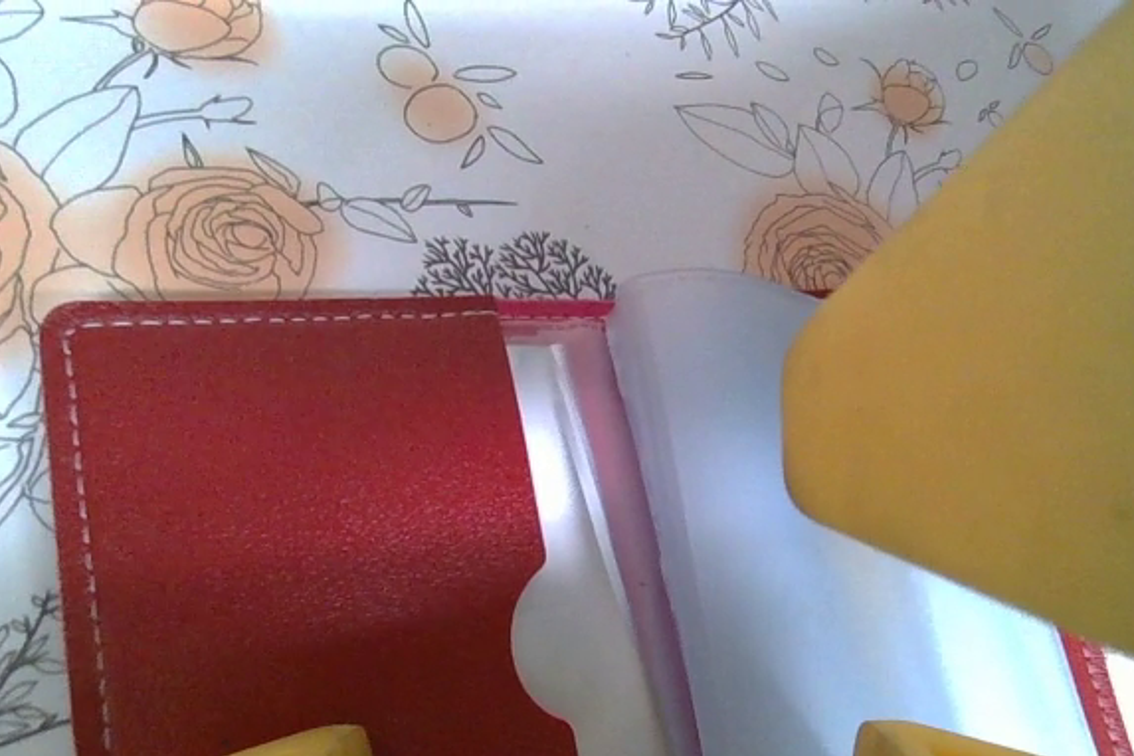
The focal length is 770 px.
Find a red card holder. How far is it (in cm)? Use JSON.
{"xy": [301, 545], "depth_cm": 10.0}
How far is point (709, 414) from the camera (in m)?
0.123
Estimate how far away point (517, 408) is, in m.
0.116
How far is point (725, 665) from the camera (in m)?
0.117
